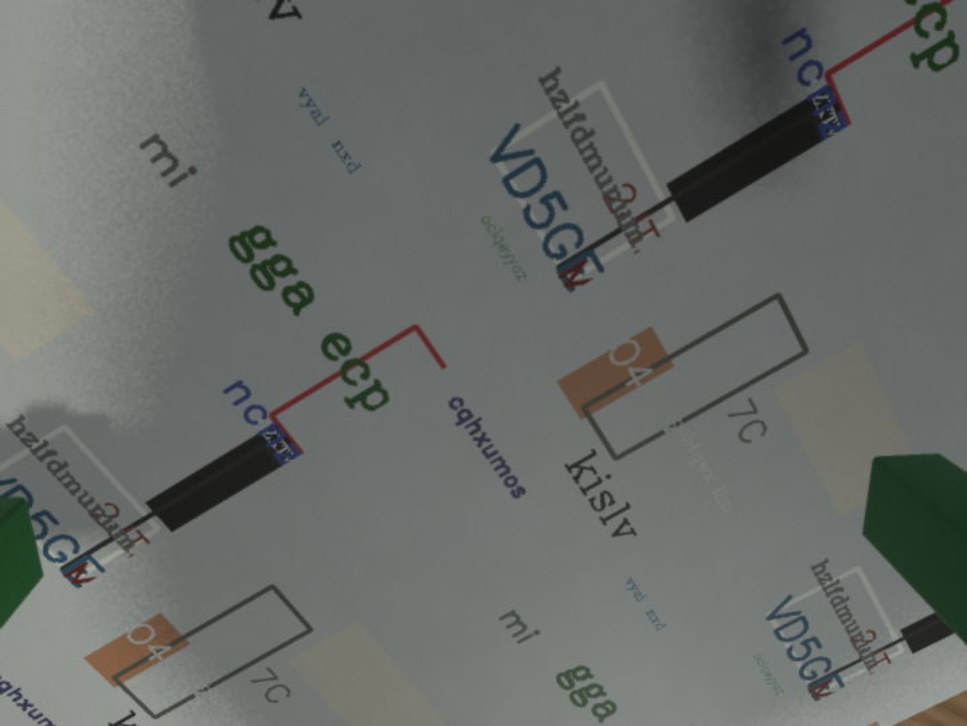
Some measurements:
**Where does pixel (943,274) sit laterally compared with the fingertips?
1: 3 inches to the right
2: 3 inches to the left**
1

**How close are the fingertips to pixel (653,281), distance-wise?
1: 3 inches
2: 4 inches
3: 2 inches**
3

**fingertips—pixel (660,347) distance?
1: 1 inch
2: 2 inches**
2

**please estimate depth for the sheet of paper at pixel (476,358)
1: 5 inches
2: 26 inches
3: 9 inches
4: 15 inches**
1

